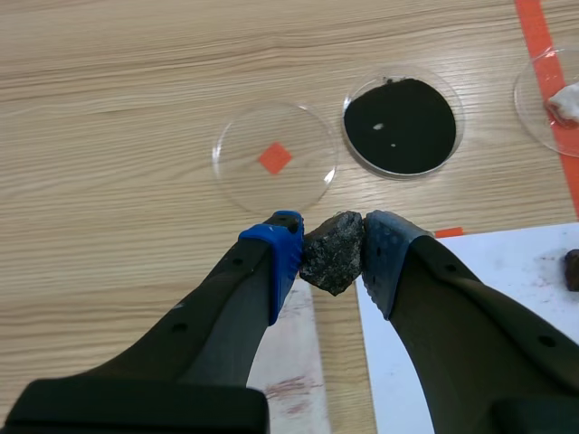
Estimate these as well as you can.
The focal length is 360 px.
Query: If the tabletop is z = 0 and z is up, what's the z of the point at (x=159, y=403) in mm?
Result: 191
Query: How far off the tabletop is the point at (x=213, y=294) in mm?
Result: 159
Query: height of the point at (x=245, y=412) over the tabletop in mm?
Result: 192
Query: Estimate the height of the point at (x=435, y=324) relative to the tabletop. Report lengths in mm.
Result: 146
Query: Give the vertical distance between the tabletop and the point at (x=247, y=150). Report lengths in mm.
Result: 0
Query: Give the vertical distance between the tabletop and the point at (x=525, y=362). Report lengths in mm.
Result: 174
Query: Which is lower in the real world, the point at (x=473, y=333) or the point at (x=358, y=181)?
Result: point at (x=358, y=181)
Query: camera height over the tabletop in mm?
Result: 244
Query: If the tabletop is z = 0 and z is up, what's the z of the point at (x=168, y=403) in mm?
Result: 191
